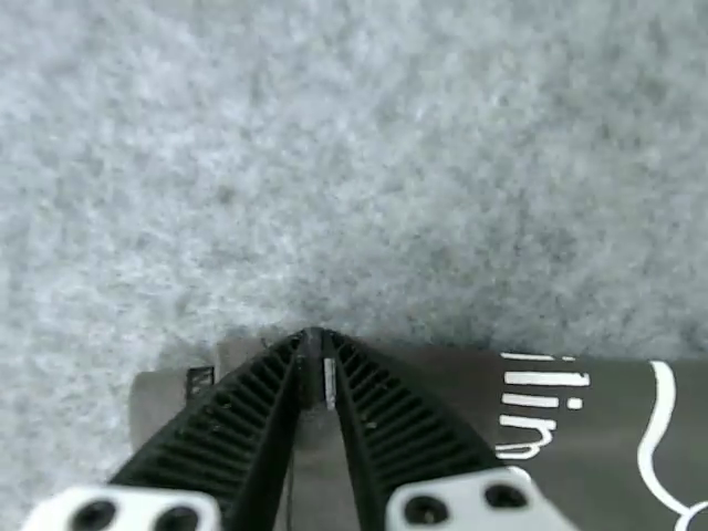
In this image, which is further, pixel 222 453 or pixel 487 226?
pixel 487 226

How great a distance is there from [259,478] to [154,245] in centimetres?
5.4

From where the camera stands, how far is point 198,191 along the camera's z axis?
0.106 metres

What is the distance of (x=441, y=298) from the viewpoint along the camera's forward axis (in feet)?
0.381

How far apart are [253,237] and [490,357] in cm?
6.2

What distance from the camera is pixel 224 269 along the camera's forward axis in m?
0.112

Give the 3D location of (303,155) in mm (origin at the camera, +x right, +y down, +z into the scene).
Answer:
(-8, -22, 105)

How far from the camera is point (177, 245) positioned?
110mm

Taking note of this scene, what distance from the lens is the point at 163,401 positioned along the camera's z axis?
4.69 inches

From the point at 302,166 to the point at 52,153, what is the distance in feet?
0.166

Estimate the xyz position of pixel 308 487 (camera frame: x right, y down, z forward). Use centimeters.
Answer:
(-0.8, 5.8, 12.9)

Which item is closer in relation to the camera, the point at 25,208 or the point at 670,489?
the point at 25,208

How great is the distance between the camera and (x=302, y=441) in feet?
0.418

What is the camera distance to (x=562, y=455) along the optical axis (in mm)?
125

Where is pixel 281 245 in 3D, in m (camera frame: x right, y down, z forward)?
(-0.013, -0.003, 0.111)

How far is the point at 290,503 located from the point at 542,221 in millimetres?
93

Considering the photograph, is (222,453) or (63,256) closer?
(222,453)

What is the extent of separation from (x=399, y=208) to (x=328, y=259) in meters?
0.019

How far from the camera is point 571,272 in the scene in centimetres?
11.6

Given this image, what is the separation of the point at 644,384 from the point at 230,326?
99 mm

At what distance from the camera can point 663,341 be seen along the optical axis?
0.122 metres
